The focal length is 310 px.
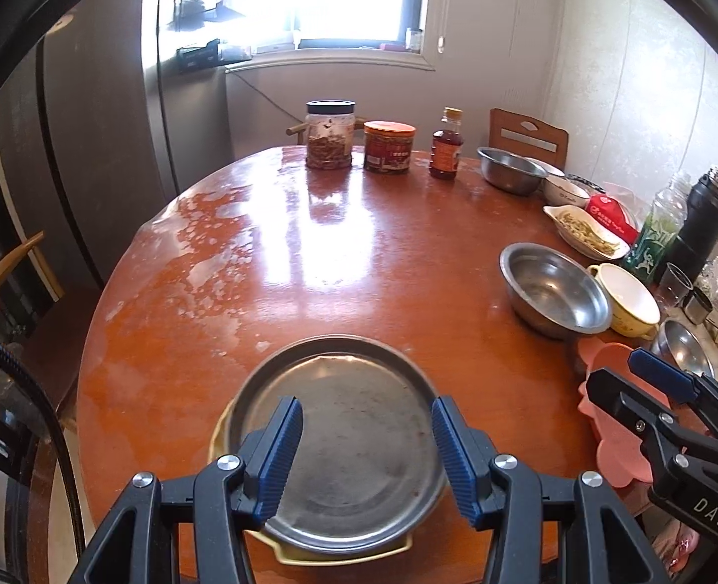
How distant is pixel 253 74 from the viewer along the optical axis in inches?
41.62

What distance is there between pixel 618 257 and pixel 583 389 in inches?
13.63

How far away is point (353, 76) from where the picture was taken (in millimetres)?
1121

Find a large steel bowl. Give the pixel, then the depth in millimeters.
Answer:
(552, 294), 327 millimeters

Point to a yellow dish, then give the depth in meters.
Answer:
[343,556], 0.118 meters

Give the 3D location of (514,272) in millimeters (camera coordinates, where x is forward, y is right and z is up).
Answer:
(324, 181, 26)

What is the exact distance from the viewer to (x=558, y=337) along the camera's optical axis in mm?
262

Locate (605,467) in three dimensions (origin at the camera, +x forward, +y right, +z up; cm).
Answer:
(14.5, 18.7, -12.7)

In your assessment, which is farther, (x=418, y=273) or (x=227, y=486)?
(x=418, y=273)

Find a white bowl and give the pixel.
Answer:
(564, 189)

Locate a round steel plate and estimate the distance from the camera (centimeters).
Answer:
(352,439), 17.5 centimeters

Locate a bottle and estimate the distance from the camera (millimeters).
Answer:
[445, 144], 534 millimeters

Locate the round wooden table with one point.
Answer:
(272, 274)

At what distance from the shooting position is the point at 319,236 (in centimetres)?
39.0

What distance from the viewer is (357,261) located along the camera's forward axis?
0.351m

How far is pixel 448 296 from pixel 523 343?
94mm

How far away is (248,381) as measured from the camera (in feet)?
0.601

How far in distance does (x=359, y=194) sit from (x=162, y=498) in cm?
49.3

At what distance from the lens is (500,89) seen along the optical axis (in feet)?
3.729

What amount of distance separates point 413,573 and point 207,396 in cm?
20.0

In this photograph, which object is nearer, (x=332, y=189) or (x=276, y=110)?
(x=332, y=189)

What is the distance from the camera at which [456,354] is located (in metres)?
0.258

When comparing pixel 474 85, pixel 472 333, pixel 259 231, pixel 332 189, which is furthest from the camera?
pixel 474 85
